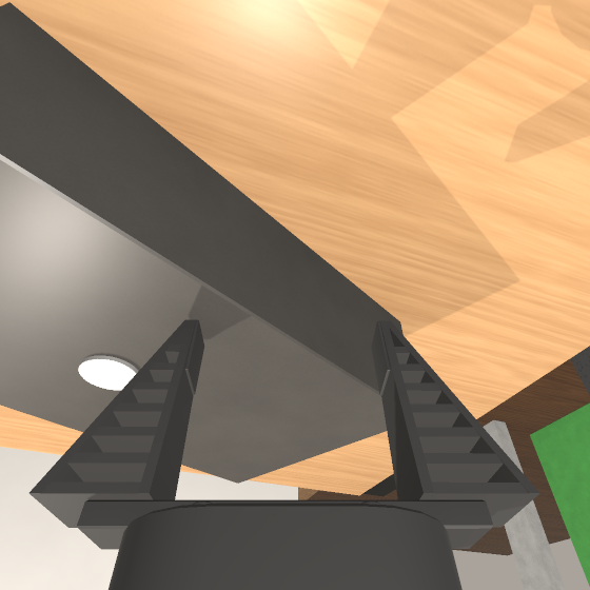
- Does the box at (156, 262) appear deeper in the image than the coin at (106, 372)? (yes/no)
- No.
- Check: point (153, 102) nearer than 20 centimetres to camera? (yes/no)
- Yes.
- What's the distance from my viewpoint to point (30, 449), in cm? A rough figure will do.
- 37 centimetres.
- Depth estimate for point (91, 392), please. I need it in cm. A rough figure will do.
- 17 centimetres.
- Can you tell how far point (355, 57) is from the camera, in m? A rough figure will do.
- 0.13 metres.
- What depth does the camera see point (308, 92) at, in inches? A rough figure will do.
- 5 inches.
